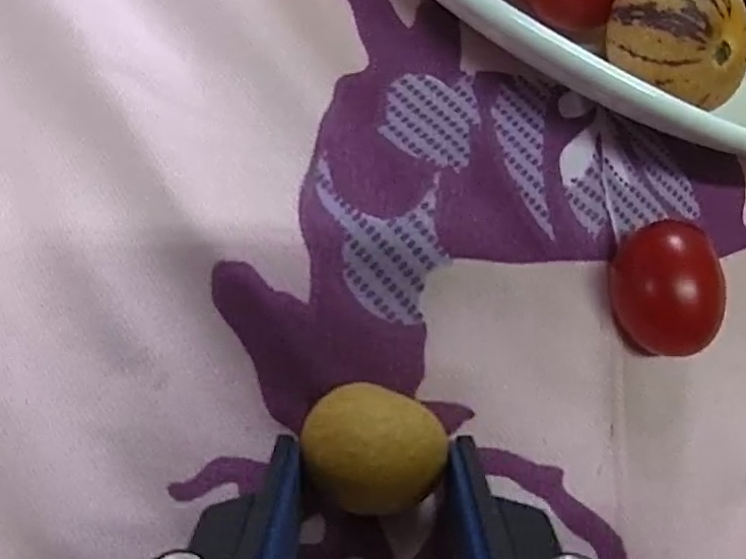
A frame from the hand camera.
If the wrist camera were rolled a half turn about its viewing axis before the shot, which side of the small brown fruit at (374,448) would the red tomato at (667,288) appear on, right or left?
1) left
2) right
1
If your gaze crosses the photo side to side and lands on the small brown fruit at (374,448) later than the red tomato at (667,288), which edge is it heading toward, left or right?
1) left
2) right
1
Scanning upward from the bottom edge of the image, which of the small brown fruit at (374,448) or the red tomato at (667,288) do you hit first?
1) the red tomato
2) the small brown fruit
2
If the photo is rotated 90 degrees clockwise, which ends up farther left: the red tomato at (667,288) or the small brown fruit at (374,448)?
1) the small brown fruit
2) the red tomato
1
